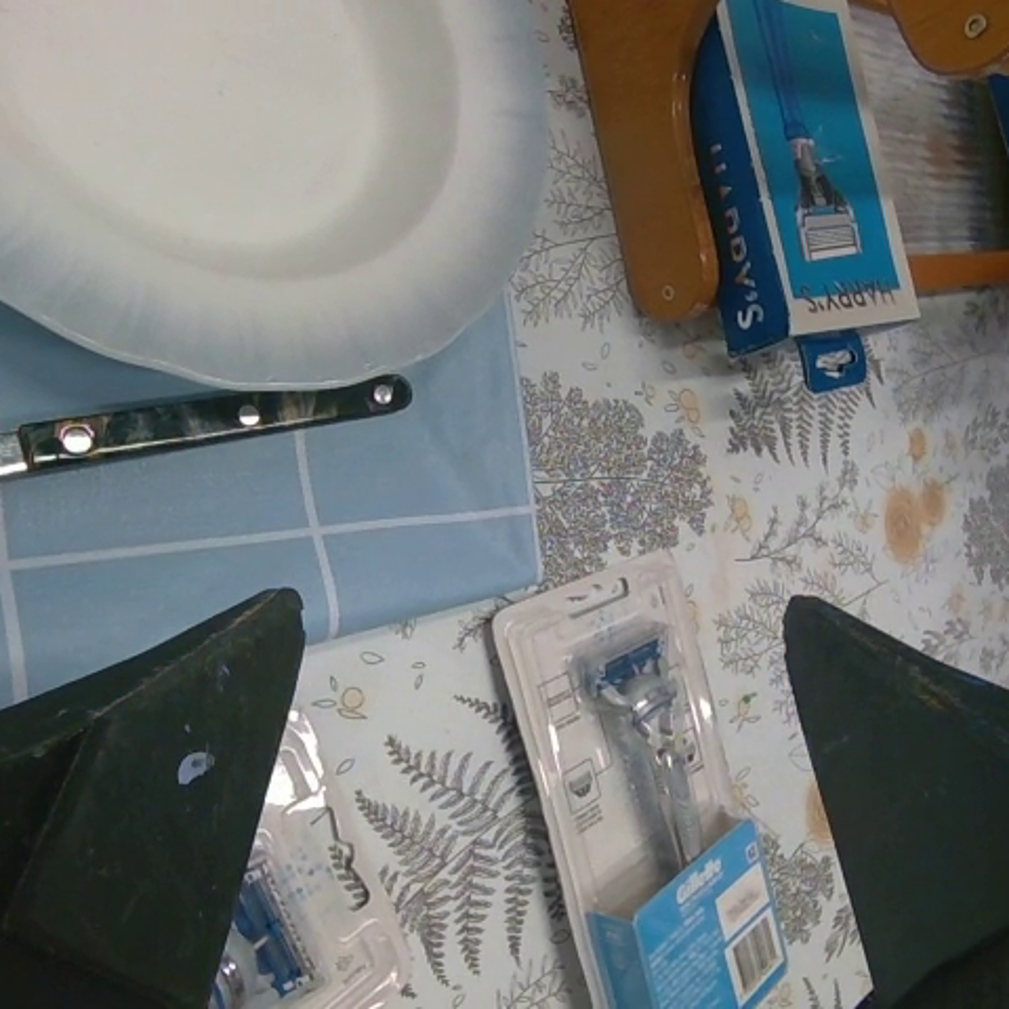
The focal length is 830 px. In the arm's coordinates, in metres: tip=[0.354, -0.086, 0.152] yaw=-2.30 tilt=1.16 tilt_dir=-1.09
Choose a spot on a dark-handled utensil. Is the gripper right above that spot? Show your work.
Dark-handled utensil: at (146, 431)
Spot straight below the gripper: (270, 622)
Offset right in the image ≈ -0.042 m
Offset up in the image ≈ 0.050 m
Image right, in the arm's axes = (cos(yaw), sin(yaw)) = (cos(-2.30), sin(-2.30)) = (-0.666, -0.746)
Image up, in the arm's axes = (-sin(yaw), cos(yaw)) = (0.746, -0.666)
Move = offset right * image right + offset up * image up = -0.042 * (-0.666, -0.746) + 0.050 * (0.746, -0.666) = (0.065, -0.002) m
Goal = tip + move = (0.354, -0.086) + (0.065, -0.002) = (0.419, -0.088) m
Distance to move = sqrt(0.065^2 + (-0.002)^2) = 0.065 m
Lined up (within 0.02 m)? 0.065 >= 0.02, so no
